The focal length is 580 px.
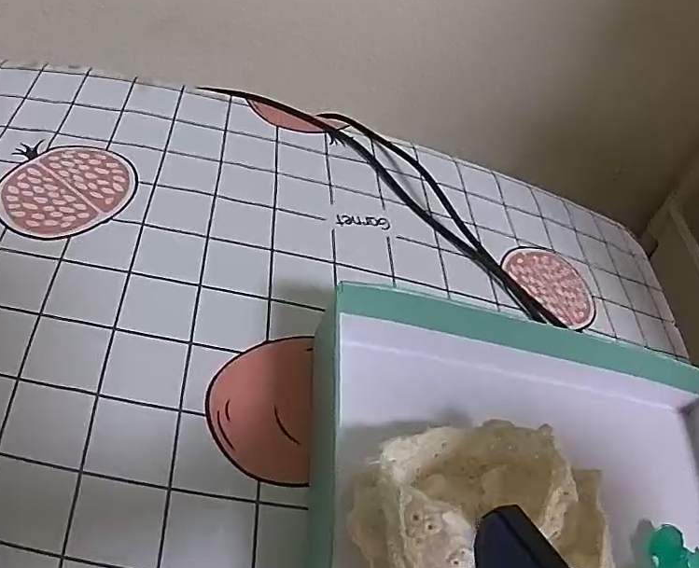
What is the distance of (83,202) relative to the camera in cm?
23.5

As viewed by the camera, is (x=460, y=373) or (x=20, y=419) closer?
(x=20, y=419)

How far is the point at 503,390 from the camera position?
237 millimetres

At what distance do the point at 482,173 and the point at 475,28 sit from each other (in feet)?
0.359

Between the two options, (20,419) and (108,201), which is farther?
(108,201)

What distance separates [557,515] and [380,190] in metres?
0.205

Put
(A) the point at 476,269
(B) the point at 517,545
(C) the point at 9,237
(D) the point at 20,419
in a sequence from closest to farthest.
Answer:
(B) the point at 517,545 → (D) the point at 20,419 → (C) the point at 9,237 → (A) the point at 476,269

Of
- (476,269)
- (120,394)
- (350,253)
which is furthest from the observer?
(476,269)

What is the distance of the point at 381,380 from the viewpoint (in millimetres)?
219

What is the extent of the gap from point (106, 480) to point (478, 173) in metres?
0.292

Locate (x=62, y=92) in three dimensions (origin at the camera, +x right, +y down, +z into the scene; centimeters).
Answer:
(-15.7, -11.4, 28.6)

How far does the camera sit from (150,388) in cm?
18.7

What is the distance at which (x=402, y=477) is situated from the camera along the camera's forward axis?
169 mm

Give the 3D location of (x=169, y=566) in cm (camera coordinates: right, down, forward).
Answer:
(-5.1, 8.4, 14.9)

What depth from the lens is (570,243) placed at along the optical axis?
35.5 cm

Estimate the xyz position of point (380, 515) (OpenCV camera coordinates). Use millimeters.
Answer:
(11, 66, 157)

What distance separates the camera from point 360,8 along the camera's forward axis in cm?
36.4

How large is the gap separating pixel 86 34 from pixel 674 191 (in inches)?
19.74

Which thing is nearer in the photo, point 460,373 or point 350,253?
point 460,373

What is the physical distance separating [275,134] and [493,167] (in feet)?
0.700

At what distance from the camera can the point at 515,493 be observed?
0.536 ft

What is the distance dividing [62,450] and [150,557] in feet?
0.148

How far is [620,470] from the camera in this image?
0.768ft
